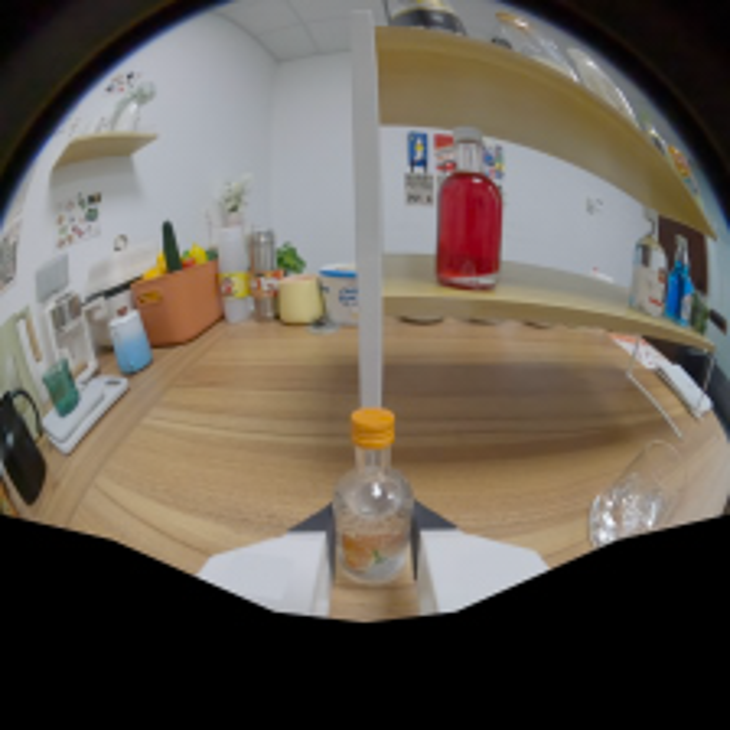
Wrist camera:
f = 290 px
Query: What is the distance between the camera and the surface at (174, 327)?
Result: Maybe 473 millimetres.
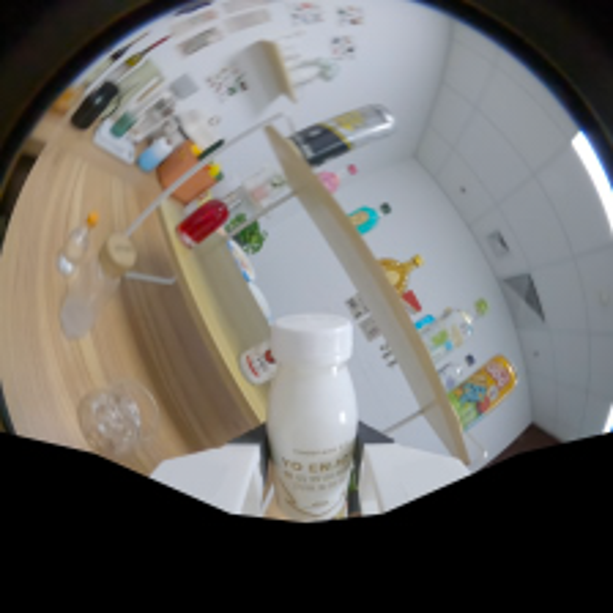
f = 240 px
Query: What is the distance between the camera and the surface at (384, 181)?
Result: Maybe 2010 millimetres.
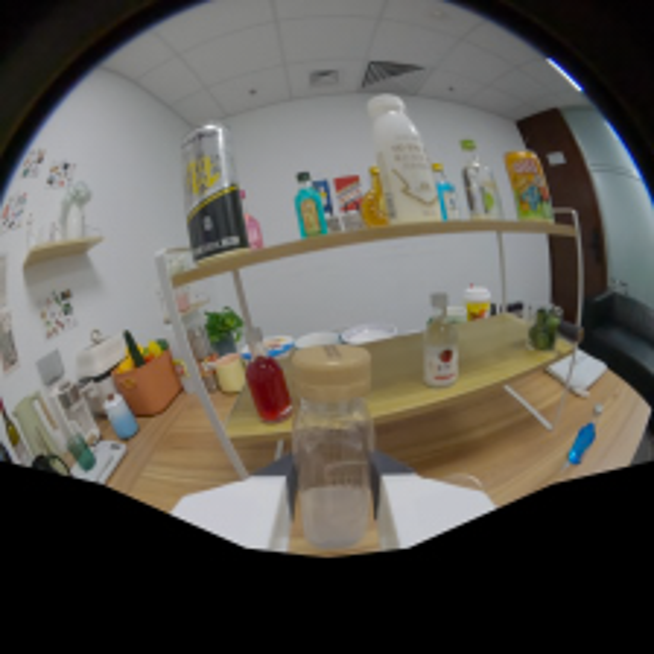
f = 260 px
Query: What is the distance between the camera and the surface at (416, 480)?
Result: Maybe 83 millimetres.
